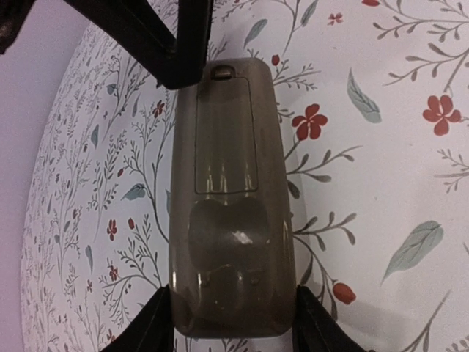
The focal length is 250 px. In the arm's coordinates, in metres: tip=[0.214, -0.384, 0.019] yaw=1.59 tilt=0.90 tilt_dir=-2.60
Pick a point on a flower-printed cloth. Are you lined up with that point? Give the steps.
Flower-printed cloth: at (368, 72)
Where the gripper would land if lowered straight down: (233, 299)
Offset right in the picture ≈ 0.068 m
Offset up in the picture ≈ 0.098 m
Picture right, in the arm's axes = (cos(yaw), sin(yaw)) = (cos(1.59), sin(1.59)) = (-0.019, 1.000)
Picture up, in the arm's axes = (-sin(yaw), cos(yaw)) = (-1.000, -0.019)
Move = offset right * picture right + offset up * picture up = 0.068 * (-0.019, 1.000) + 0.098 * (-1.000, -0.019) = (-0.099, 0.066) m
Goal = tip + move = (0.214, -0.384) + (-0.099, 0.066) = (0.115, -0.318) m
Distance to move = sqrt((-0.099)^2 + 0.066^2) = 0.119 m
Lined up (within 0.02 m)? 0.119 >= 0.02, so no
